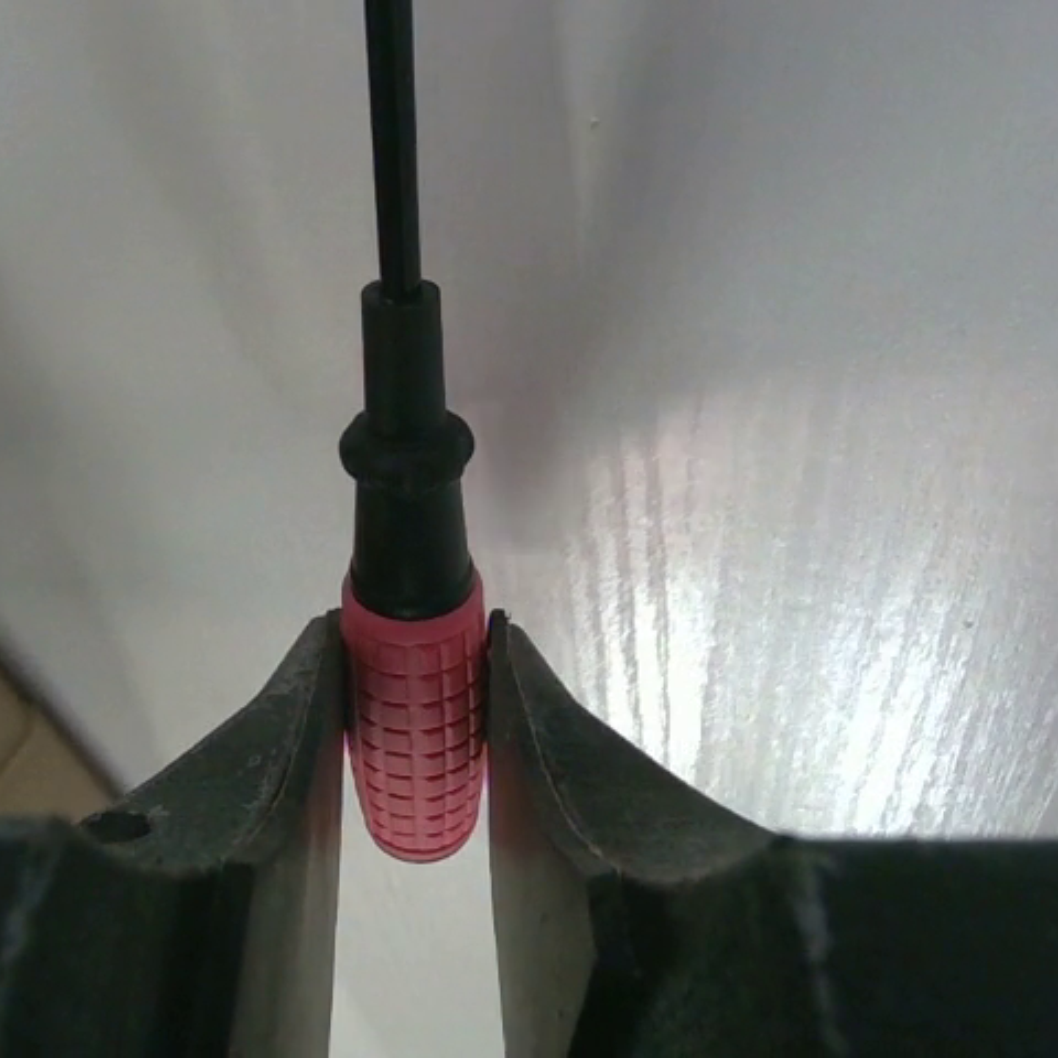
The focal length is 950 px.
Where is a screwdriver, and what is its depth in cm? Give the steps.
Position in the image: (413, 622)
Edge pixels: (346, 431), (470, 430)
Size in pixels = √((470 - 346)² + (431 - 430)²) = 124 px
Real size ≈ 1.5 cm
Distance = focal length × real size / size in pixels = 950 × 1.5 / 124 = 11.5 cm
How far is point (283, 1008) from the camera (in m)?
0.077
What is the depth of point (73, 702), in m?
0.269
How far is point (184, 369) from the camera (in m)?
0.171
